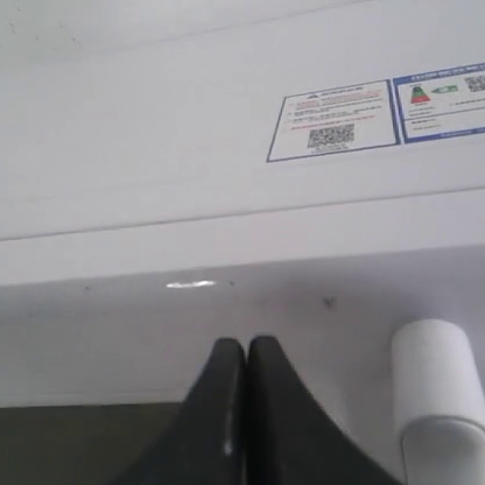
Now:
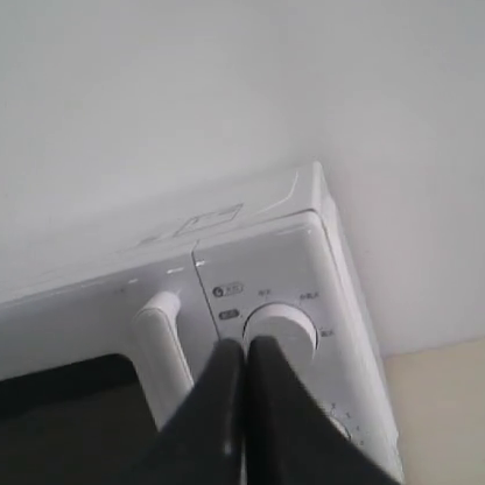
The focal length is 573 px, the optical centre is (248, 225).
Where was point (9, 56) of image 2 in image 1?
out of view
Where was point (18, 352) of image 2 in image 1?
[82, 370]
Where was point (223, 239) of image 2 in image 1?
out of view
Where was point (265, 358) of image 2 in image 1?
on the gripper
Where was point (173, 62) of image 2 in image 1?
out of view
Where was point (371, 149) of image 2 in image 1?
out of view
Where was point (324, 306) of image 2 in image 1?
out of view
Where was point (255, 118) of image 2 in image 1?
out of view
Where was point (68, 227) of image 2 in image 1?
[116, 43]
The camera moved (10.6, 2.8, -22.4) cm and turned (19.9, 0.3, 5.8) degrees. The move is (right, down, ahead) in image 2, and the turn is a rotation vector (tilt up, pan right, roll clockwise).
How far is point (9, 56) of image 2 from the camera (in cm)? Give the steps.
Same point in image 1: out of view, so can't triangulate
Depth by eye ≈ 64.9 cm
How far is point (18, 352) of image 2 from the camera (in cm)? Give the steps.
Same point in image 1: (82, 370)
Lens distortion: small
With the camera's turn undone = (82, 370) rotated by (-19.9, -0.3, -5.8) degrees = (79, 634)
Parallax in y = 634 − 352 = 282 px
Pixels from centre = 634 − 225 = 409 px
Depth = (focal length × move down − pixels from centre × move ahead) ÷ parallax = (573 × 2.8 − 409 × (-22.4)) ÷ 282 = (1604.4 − (-9161.6)) ÷ 282 = 10766 ÷ 282 = 38.2 cm
